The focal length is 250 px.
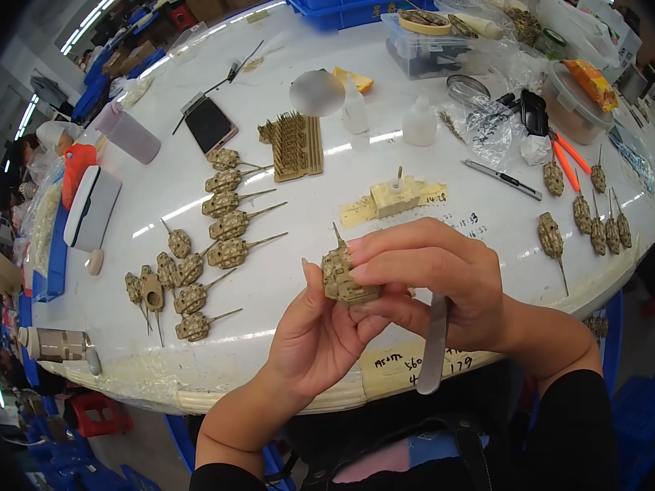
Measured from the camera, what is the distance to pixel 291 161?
33.9cm

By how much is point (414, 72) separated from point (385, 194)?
270mm

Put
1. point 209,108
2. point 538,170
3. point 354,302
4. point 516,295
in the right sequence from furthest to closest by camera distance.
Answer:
1. point 209,108
2. point 538,170
3. point 516,295
4. point 354,302

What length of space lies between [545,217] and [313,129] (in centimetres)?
35.8

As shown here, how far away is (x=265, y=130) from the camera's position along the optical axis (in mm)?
364

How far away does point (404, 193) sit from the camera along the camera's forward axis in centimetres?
26.7

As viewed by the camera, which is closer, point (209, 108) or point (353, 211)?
point (353, 211)

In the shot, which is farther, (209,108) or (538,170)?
(209,108)

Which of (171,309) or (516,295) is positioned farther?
(171,309)

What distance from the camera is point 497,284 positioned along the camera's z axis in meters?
0.104

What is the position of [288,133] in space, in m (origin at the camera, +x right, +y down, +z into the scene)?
(-0.060, -0.170, 0.352)

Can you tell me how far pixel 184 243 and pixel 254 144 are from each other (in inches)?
7.51

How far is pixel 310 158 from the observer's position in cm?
33.9

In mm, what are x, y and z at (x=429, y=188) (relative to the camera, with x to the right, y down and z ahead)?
(129, -72, 296)

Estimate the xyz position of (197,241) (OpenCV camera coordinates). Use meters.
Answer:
(-0.203, -0.006, 0.353)

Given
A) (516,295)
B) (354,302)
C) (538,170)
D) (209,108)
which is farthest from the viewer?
(209,108)

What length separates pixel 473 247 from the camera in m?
0.118

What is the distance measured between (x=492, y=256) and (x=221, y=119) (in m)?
0.469

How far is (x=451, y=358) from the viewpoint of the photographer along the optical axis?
0.242 meters

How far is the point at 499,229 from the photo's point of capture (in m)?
0.264

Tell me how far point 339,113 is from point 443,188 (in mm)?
198

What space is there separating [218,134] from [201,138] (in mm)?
47

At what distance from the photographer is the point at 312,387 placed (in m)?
0.170
